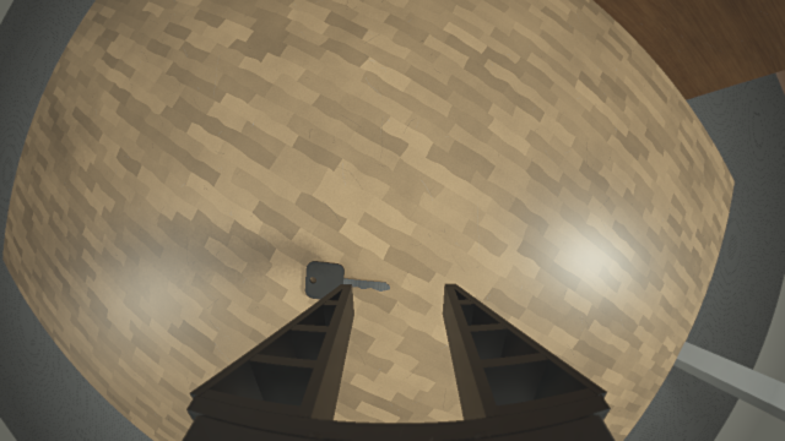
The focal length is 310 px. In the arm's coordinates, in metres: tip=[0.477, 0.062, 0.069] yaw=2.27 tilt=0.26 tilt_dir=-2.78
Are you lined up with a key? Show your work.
Key: pixel (333, 278)
Where the gripper would land: (390, 273)
Error right in the picture ≈ -0.033 m
Error up in the picture ≈ -0.002 m
Picture right, in the arm's axes = (cos(yaw), sin(yaw)) = (cos(2.27), sin(2.27)) = (-0.644, 0.765)
Picture up, in the arm's axes = (-sin(yaw), cos(yaw)) = (-0.765, -0.644)
Move = error right × picture right + error up × picture up = -0.033 × (-0.644, 0.765) + (-0.002) × (-0.765, -0.644) = (0.023, -0.024) m
Goal = tip + move = (0.477, 0.062) + (0.023, -0.024) = (0.500, 0.038) m
Length of the move = √(0.023² + (-0.024)²) = 0.033 m
Lined up (within 0.02 m)? 0.033 ≥ 0.02, so no
